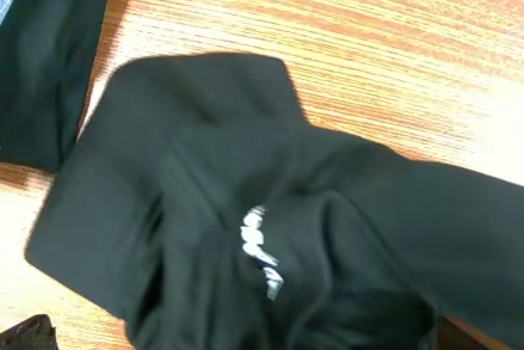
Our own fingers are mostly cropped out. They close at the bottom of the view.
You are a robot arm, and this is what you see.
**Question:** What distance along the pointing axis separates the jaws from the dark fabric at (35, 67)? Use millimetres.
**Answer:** around 124 mm

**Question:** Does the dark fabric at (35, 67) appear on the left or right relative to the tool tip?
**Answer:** left

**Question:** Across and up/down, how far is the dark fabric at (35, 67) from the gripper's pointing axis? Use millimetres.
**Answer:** left: 102 mm, up: 47 mm

